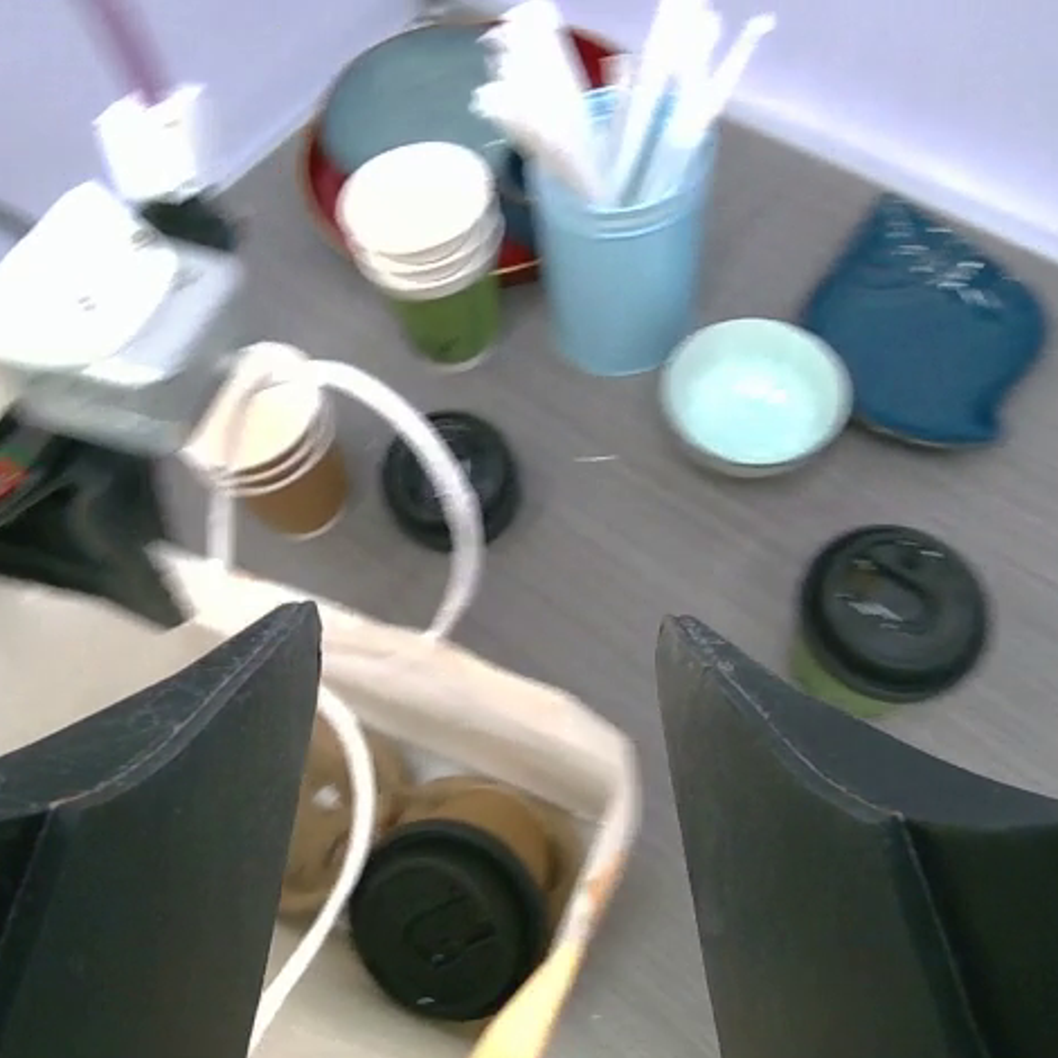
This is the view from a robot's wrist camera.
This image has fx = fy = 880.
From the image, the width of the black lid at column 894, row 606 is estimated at 8.1 cm.
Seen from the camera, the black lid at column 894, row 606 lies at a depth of 40.9 cm.
